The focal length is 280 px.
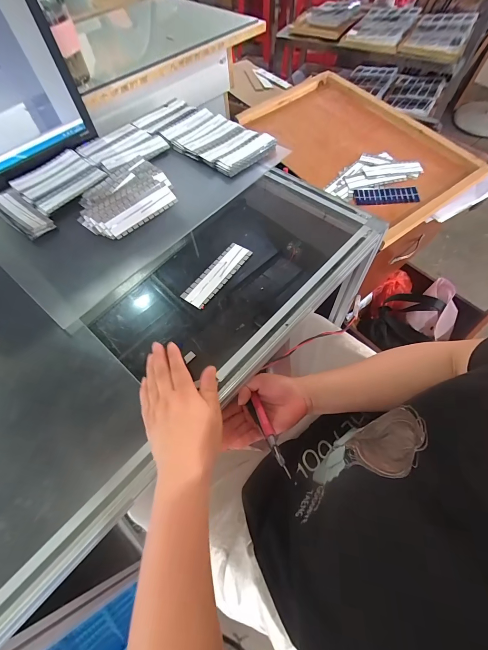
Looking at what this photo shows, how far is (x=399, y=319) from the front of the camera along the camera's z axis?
853 millimetres

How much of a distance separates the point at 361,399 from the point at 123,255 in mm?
406

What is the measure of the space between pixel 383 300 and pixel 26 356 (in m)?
0.969

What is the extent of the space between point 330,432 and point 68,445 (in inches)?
13.54

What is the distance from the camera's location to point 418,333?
813 millimetres

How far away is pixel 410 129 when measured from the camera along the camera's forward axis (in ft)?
2.128

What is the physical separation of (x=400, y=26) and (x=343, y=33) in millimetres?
297

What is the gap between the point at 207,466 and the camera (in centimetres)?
25.6

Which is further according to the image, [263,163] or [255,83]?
[255,83]

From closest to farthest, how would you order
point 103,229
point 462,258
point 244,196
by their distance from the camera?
1. point 103,229
2. point 244,196
3. point 462,258

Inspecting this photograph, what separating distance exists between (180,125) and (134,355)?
53.2 centimetres

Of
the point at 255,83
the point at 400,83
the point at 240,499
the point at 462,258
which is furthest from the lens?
the point at 400,83

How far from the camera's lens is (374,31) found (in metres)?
1.592

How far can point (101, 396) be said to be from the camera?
350 millimetres

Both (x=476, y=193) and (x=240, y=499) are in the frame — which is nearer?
(x=240, y=499)

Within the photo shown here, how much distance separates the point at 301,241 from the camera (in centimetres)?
57.3

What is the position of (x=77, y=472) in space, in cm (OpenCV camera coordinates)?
(-18.0, 16.0, 30.3)

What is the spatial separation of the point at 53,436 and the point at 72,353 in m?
0.106

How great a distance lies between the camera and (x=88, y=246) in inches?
18.33

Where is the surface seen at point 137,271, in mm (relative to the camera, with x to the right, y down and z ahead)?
(-163, -81, 437)

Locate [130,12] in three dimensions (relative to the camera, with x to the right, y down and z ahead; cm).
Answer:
(-57.2, -157.8, 147.9)

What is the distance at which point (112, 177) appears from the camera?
1.693 ft

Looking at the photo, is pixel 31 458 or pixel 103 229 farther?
pixel 103 229
